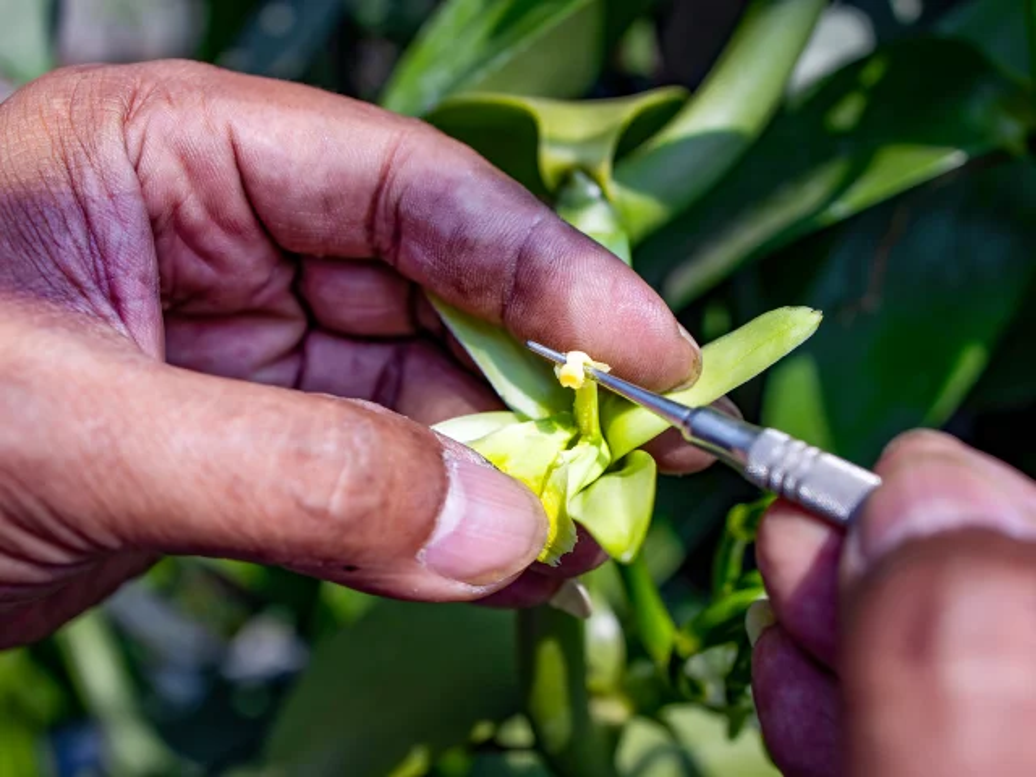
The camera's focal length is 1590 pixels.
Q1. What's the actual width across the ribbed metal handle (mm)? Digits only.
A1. 8

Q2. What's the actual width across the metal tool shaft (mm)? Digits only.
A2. 7

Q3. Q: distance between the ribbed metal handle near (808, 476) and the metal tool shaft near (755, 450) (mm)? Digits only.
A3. 9

